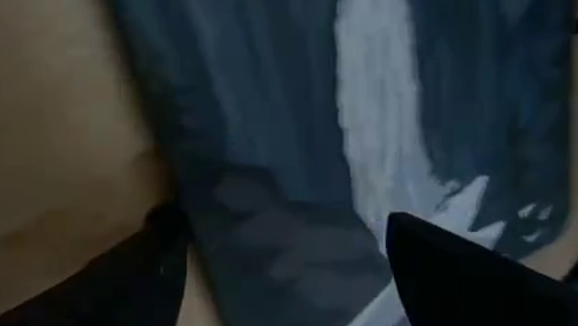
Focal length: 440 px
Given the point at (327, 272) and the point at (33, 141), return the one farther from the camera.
the point at (327, 272)

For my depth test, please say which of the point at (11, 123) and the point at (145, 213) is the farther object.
the point at (145, 213)

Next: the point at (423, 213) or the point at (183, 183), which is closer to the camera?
the point at (183, 183)

